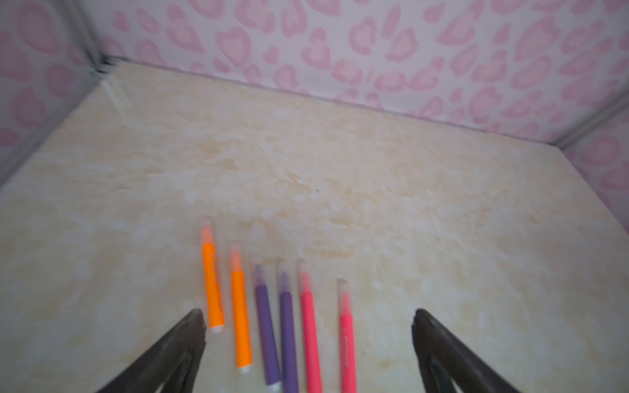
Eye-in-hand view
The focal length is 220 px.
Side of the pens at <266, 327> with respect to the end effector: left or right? Relative to the gripper, the pens at <266, 327> is on the left.
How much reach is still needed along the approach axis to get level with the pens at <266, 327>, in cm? To be level with the pens at <266, 327>, the gripper must still advance 10 centimeters.
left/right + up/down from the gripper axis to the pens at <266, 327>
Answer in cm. Aligning the claw with the pens at <266, 327> in the gripper's frame takes 5 centimeters left and 15 centimeters down.
